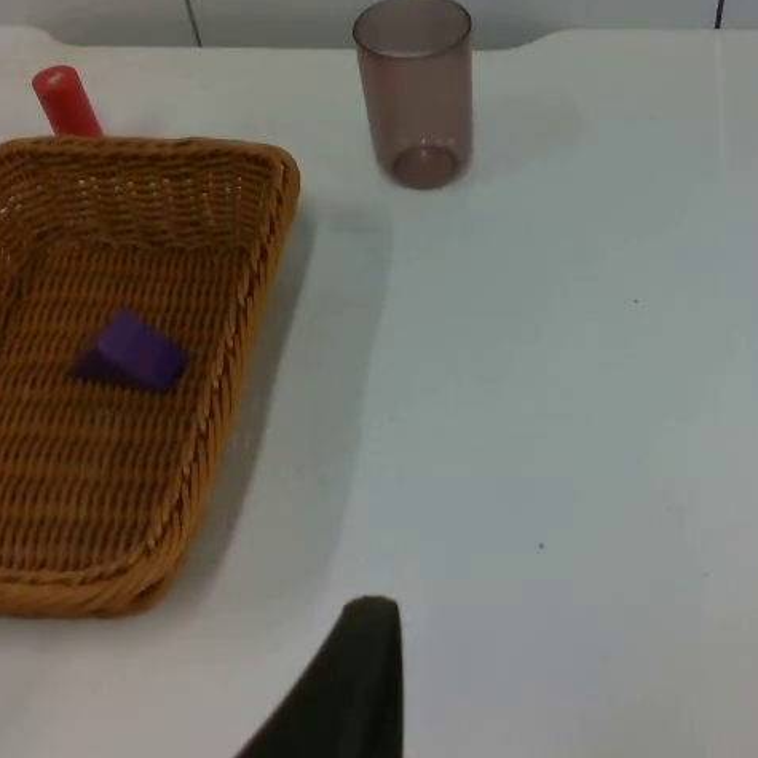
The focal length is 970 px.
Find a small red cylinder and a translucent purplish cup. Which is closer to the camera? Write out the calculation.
Small red cylinder: at (67, 101), depth ~ 62.3 cm
Translucent purplish cup: at (415, 88), depth ~ 55.8 cm
Compare the depths: 55.8 < 62.3
Answer: translucent purplish cup
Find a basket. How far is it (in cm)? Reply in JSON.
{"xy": [240, 359], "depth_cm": 45.7}
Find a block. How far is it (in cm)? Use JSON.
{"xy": [128, 351], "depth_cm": 49.4}
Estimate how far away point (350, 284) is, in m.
0.569
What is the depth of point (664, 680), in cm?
40.0
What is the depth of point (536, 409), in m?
0.498
